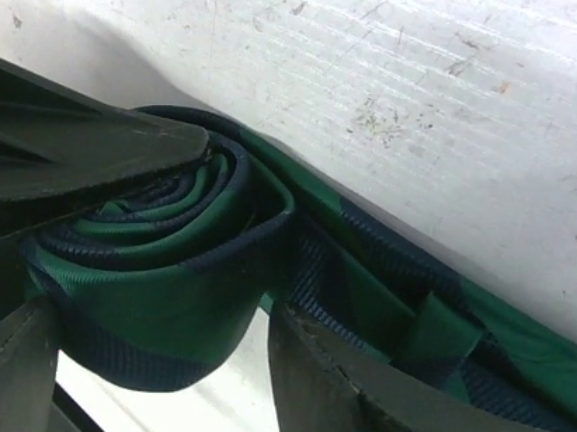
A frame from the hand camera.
Looking at pixel (51, 91) and pixel (364, 387), the camera sits closer to pixel (364, 387).
Seen from the camera, of pixel (455, 66) and pixel (6, 41) the further one is pixel (6, 41).
From where the picture was taken, pixel (420, 337) is about 141 millimetres away.
distance from pixel (70, 31) to pixel (6, 41) is roughly 43 millimetres
The depth at pixel (510, 335) is 133 millimetres.
Between pixel (510, 335) and pixel (364, 387), the distance is 54 millimetres.
